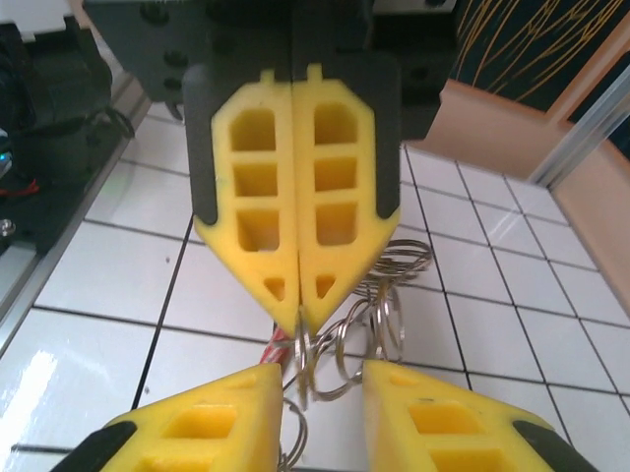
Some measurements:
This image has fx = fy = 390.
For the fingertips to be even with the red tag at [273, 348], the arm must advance 19.5 centimetres.
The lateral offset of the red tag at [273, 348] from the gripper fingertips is 3.9 centimetres left.
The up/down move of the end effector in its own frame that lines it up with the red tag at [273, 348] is 16.5 centimetres down.
